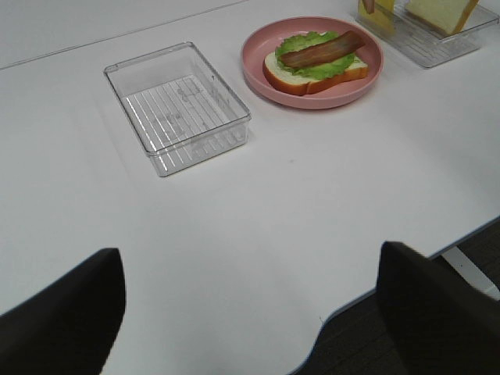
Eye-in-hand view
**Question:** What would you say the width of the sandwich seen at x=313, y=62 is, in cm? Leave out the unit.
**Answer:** 13.4

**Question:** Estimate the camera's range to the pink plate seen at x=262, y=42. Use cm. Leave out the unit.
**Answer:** 62.6

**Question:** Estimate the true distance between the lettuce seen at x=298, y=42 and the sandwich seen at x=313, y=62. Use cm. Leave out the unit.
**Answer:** 6.4

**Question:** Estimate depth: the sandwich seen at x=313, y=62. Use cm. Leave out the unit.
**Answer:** 55.3

